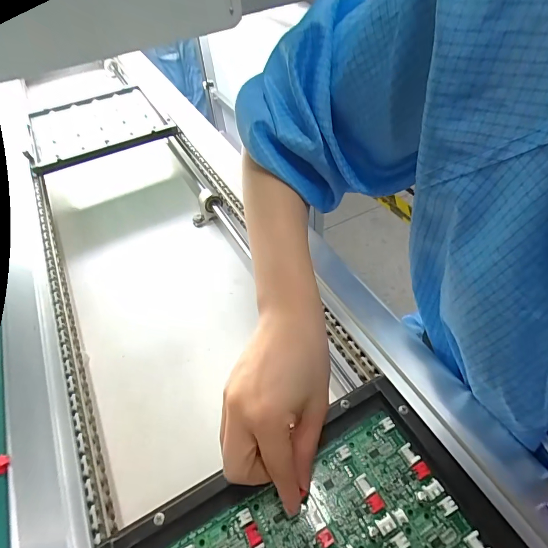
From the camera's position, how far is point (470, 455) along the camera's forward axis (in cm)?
25.8

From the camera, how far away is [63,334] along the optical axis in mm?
338

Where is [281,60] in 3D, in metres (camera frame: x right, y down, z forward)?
(0.005, -0.152, 0.256)

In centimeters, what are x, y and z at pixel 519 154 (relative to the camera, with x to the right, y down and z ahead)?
(11.8, -5.7, 17.3)

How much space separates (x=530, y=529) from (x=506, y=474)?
0.102ft

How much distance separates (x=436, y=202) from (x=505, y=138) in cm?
4.8

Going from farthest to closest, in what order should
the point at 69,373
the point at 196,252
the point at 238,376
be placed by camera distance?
1. the point at 196,252
2. the point at 69,373
3. the point at 238,376

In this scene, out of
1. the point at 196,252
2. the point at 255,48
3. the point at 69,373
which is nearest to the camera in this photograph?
the point at 69,373

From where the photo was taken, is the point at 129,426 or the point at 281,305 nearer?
the point at 281,305

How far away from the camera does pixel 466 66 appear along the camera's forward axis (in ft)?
0.556

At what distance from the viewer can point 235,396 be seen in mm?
215

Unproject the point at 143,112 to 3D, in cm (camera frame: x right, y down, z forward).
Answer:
(-19.8, -24.6, 54.9)

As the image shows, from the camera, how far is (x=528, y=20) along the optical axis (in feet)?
0.511

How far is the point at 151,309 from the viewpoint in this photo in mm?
466

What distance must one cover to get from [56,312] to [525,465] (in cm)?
40.8

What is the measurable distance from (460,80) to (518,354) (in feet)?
0.479

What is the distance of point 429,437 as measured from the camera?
0.266 meters

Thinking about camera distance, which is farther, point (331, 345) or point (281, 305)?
point (331, 345)

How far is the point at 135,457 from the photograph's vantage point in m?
0.358

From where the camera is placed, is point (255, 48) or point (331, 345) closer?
point (331, 345)

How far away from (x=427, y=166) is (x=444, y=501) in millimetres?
214

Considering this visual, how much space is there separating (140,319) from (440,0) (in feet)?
1.386

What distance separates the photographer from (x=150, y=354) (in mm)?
427
